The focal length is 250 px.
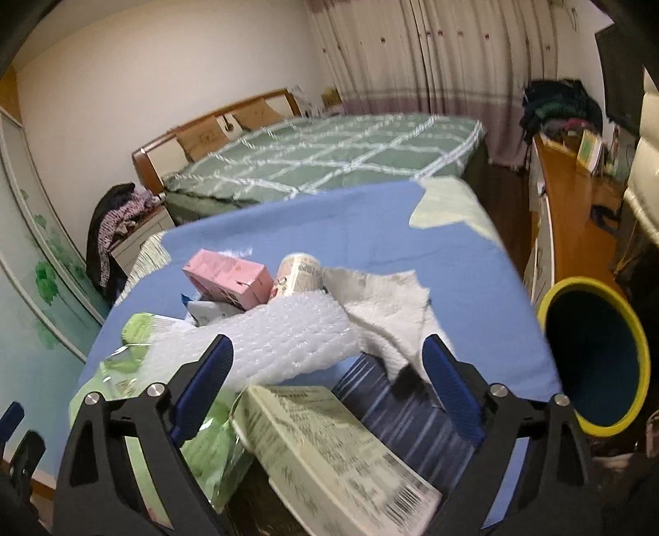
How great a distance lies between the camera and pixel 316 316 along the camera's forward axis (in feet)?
0.538

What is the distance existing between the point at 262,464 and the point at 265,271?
0.179 m

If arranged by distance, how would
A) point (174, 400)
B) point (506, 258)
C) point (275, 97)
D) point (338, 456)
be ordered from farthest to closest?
point (275, 97)
point (506, 258)
point (338, 456)
point (174, 400)

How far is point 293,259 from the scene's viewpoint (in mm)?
251

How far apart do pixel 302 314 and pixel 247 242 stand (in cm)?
25.2

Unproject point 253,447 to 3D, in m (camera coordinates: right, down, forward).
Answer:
(-0.039, 0.095, 0.107)

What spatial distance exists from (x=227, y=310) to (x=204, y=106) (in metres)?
2.635

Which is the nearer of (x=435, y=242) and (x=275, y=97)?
(x=435, y=242)

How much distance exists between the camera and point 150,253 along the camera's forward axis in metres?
0.440

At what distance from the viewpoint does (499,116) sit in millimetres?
1756

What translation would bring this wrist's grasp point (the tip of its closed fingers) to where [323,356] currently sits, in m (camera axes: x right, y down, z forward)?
(-0.003, 0.011, 0.005)

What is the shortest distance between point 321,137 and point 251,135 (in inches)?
32.57

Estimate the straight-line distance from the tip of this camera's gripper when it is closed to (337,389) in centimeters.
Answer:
8.3

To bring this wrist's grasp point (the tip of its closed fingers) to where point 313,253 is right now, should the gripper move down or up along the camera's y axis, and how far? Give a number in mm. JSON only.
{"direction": "up", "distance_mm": 58}

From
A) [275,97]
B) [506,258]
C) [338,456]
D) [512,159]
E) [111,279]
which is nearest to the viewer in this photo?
[338,456]

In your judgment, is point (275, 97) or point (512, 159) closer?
point (512, 159)

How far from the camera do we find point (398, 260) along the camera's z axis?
27.7 centimetres

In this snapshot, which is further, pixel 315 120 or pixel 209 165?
pixel 315 120

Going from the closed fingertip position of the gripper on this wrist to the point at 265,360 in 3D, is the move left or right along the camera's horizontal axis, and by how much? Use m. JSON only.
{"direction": "left", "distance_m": 0.036}

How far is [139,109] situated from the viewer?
1.470 meters

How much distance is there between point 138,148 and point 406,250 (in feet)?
8.174

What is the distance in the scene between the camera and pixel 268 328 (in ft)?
0.522

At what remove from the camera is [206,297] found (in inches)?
11.62

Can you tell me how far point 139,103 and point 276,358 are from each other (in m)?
2.638

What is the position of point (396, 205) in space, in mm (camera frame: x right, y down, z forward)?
(100, -93, 345)

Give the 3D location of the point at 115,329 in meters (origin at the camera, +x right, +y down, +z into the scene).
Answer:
(-0.357, 0.100, 0.309)

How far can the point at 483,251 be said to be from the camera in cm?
25.5
